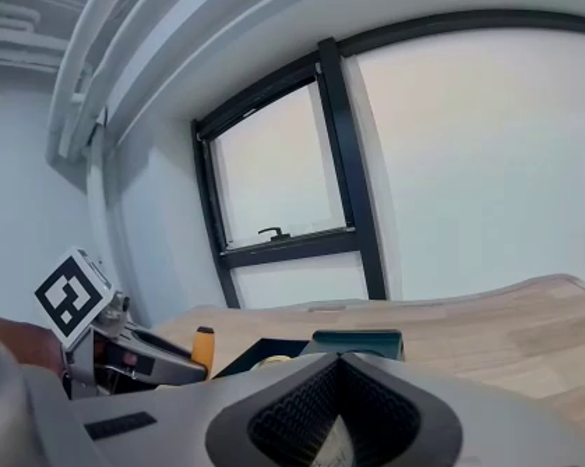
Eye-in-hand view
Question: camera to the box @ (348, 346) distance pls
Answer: The box @ (348, 346) sits about 0.252 m away.

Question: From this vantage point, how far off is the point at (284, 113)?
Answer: Maybe 0.963 m.

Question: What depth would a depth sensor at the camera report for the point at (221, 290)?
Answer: Approximately 1.223 m.

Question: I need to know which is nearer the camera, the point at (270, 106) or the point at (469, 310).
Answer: The point at (469, 310), I think.

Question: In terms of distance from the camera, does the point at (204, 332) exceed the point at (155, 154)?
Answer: No

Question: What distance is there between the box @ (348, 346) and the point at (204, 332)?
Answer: Close to 0.180 m.

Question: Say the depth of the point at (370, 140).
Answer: 0.786 m, roughly.

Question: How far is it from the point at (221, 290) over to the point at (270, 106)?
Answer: My estimate is 1.023 m.

